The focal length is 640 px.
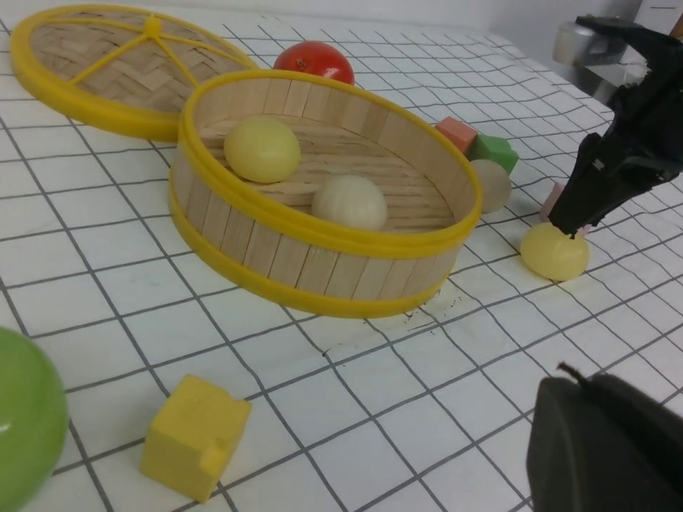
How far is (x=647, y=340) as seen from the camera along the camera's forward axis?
503mm

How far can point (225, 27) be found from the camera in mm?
719

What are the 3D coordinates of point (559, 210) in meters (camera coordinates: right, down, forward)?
(0.170, -0.036, 0.506)

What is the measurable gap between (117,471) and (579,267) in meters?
0.38

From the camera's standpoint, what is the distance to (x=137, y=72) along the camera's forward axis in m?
0.52

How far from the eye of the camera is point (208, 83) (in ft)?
1.51

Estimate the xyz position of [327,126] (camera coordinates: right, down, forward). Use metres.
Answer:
(-0.012, -0.110, 0.547)

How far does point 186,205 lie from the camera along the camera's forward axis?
413mm

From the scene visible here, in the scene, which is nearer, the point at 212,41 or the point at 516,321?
the point at 516,321

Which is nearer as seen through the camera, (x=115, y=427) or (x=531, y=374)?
(x=115, y=427)

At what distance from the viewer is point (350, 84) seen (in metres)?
0.56

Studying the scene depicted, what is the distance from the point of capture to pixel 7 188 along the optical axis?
15.84 inches

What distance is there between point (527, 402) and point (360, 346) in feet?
0.36

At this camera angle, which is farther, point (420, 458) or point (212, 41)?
point (212, 41)

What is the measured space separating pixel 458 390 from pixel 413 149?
0.22 meters

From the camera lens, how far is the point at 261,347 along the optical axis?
1.211ft

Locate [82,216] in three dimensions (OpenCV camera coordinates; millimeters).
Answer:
(-164, -25, 406)

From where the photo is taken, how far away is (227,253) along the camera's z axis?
39.9 centimetres

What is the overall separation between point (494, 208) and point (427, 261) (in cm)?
18.6

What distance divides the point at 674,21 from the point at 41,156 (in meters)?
1.32

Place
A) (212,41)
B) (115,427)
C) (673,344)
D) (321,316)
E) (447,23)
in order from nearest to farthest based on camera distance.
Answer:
(115,427), (321,316), (673,344), (212,41), (447,23)

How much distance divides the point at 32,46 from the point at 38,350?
353 millimetres

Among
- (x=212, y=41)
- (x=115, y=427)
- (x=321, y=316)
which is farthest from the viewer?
(x=212, y=41)
